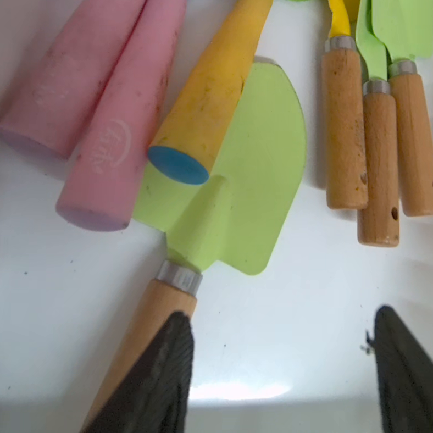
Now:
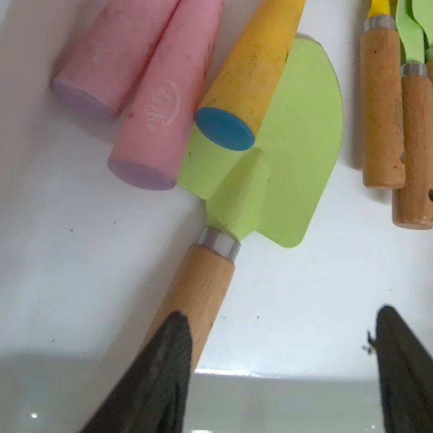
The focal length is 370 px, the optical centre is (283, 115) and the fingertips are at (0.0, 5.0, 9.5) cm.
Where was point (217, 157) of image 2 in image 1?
[175, 191]
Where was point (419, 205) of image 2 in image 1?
[382, 224]
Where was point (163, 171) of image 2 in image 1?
[113, 214]
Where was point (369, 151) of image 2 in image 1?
[331, 173]
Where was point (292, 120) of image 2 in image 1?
[253, 145]
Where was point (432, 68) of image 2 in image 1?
[394, 84]
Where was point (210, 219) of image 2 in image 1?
[170, 253]
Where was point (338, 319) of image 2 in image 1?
[313, 336]
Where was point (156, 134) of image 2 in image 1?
[105, 177]
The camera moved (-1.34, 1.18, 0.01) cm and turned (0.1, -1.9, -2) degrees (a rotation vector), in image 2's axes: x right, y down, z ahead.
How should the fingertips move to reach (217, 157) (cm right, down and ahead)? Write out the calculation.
Same point in image 1: (175, 191)
Lens distortion: small
Without the rotation = (175, 191) rotated by (-0.1, 1.9, 2) degrees = (186, 187)
Disparity in x = 186 − 217 = -31 px
Pixels from centre = 186 − 283 = -97 px
Depth = (focal length × move right − pixels from centre × move ahead) / disparity = (370 × (-1.34) − (-97) × 0.01) / (-31) = (-495.8 − (-0.97)) / (-31) = -494.83 / (-31) = 16.0 cm
Right of the camera = (x − centre x) × depth / focal length = (217 − 283) × 16.0 / 370 = -2.9 cm
Down from the camera = (y − centre y) × depth / focal length = (157 − 115) × 16.0 / 370 = 1.8 cm
From the fingertips = (right, down, depth) − fingertips = (-2.9, 1.8, 16.0) − (0.0, 5.0, 9.5) = (-2.9, -3.2, 6.5) cm
If I closed now, would that point be between the fingertips? no
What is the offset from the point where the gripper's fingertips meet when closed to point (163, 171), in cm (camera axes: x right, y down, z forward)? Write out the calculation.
Same point in image 1: (113, 214)
Lens distortion: small
Without the rotation = (113, 214) rotated by (-0.1, 1.9, 2) degrees = (124, 208)
Disparity in x = 124 − 163 = -39 px
Pixels from centre = 124 − 283 = -159 px
Depth = (focal length × move right − pixels from centre × move ahead) / disparity = (370 × (-1.34) − (-159) × 0.01) / (-39) = (-495.8 − (-1.59)) / (-39) = -494.21 / (-39) = 12.7 cm
Right of the camera = (x − centre x) × depth / focal length = (163 − 283) × 12.7 / 370 = -4.1 cm
Down from the camera = (y − centre y) × depth / focal length = (171 − 115) × 12.7 / 370 = 1.9 cm
From the fingertips = (right, down, depth) − fingertips = (-4.1, 1.9, 12.7) − (0.0, 5.0, 9.5) = (-4.1, -3.1, 3.2) cm
If I closed now, would that point be between the fingertips? no
